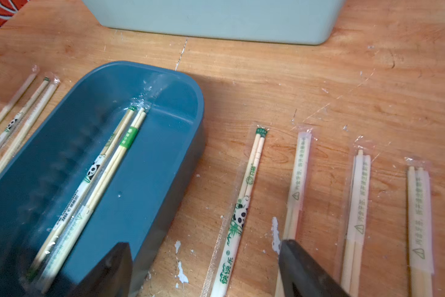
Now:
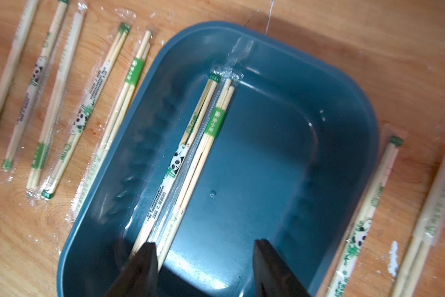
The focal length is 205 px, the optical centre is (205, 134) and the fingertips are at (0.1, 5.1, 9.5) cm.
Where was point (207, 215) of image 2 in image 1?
[111, 214]
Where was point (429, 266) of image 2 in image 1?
[309, 237]
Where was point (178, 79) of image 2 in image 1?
[101, 107]
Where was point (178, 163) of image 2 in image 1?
[94, 170]
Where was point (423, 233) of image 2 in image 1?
[291, 201]
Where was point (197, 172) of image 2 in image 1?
[109, 175]
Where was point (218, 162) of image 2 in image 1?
[128, 167]
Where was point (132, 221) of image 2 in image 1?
[42, 225]
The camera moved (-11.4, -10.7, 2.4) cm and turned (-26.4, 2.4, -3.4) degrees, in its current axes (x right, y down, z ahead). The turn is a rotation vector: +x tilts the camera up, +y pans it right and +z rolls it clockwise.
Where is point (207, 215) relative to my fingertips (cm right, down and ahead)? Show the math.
Same point in image 1: (111, 214)
Lens distortion: small
Without the rotation = (111, 214) rotated by (26.4, -2.4, 3.4) degrees = (105, 111)
Shift in y = 111 - 215 = -104 px
Pixels from centre = 111 - 134 = -23 px
Depth = (focal length × move down - pixels from centre × move ahead) / shift = (205 × (-10.7) - (-23) × 2.4) / (-104) = (-2193.5 - (-55.2)) / (-104) = -2138.3 / (-104) = 20.6 cm
Right of the camera ≈ 0.2 cm
Down from the camera ≈ 7.5 cm
From the fingertips = (right, down, depth) - fingertips = (0.2, 7.5, 20.6) - (0.1, 5.1, 9.5) = (0.1, 2.4, 11.1) cm
Is that point where the fingertips would close? no
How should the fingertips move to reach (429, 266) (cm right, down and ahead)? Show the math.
Same point in image 1: (309, 237)
Lens distortion: small
Without the rotation = (309, 237) rotated by (26.4, -2.4, 3.4) degrees = (285, 139)
Shift in x = 285 - 429 = -144 px
Pixels from centre = 285 - 205 = 80 px
Depth = (focal length × move right - pixels from centre × move ahead) / shift = (205 × (-11.4) - 80 × 2.4) / (-144) = (-2337 - 192) / (-144) = -2529 / (-144) = 17.6 cm
Right of the camera ≈ 19.3 cm
Down from the camera ≈ 10.5 cm
From the fingertips = (right, down, depth) - fingertips = (19.3, 10.5, 17.6) - (0.1, 5.1, 9.5) = (19.2, 5.4, 8.1) cm
Is that point where the fingertips would close? no
